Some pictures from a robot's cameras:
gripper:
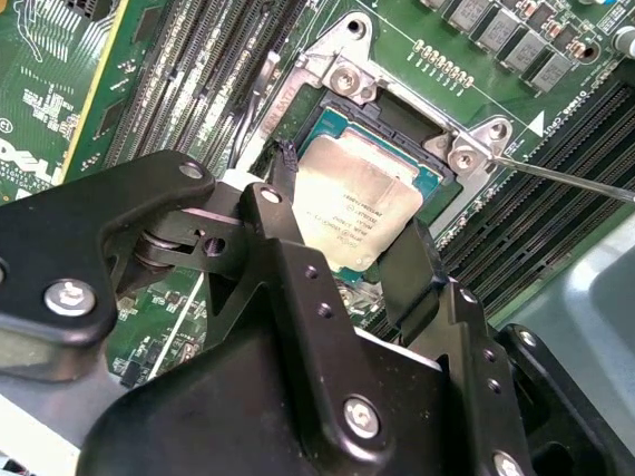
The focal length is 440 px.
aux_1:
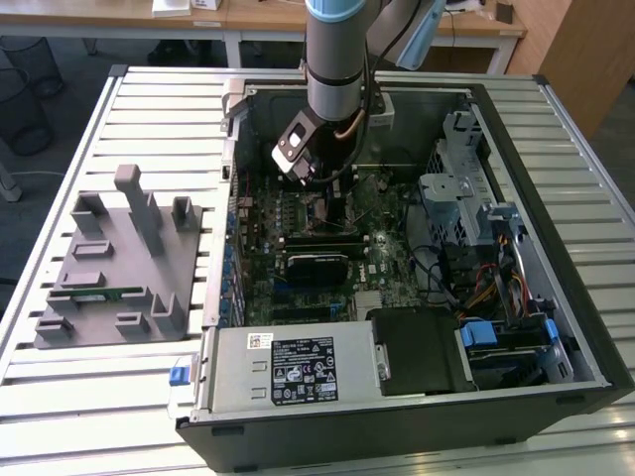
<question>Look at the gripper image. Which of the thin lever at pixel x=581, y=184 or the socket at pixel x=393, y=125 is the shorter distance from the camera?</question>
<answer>The thin lever.</answer>
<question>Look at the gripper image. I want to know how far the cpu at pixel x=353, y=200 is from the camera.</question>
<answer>14.6 cm.</answer>
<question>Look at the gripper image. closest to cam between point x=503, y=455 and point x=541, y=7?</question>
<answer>Point x=503, y=455.</answer>
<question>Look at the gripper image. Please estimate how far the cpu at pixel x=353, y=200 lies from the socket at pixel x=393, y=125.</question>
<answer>2.7 cm.</answer>
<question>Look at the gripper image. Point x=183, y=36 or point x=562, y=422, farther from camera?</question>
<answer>Point x=183, y=36.</answer>
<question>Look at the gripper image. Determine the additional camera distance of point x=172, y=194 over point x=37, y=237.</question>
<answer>2.7 cm.</answer>
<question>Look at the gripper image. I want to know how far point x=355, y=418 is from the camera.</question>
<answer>6.3 cm.</answer>
